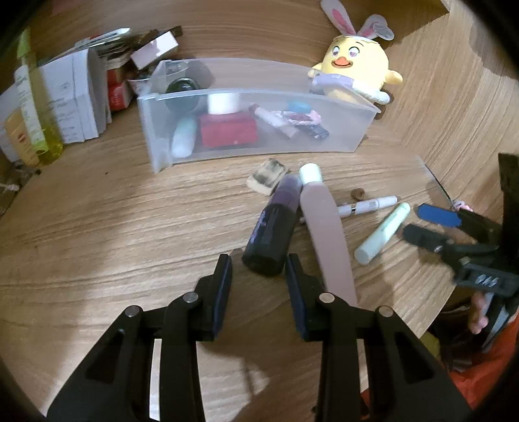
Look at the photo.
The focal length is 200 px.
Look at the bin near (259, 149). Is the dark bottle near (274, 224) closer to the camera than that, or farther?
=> closer
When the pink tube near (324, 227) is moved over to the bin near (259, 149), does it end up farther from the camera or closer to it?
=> farther
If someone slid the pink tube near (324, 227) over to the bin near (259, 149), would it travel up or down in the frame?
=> up
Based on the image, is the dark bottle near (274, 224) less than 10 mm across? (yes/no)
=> no
